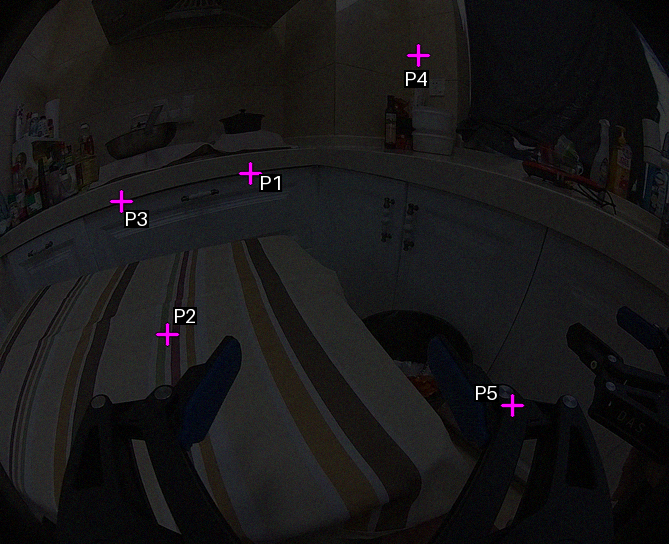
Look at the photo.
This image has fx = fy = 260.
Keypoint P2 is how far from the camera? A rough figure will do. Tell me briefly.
Maybe 0.27 m.
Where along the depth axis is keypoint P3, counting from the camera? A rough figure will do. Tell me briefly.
Around 0.52 m.
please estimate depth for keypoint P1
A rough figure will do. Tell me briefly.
About 0.73 m from the camera.
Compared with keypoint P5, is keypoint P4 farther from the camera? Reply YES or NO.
YES
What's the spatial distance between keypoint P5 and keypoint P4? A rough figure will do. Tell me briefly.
The distance is about 1.39 m.
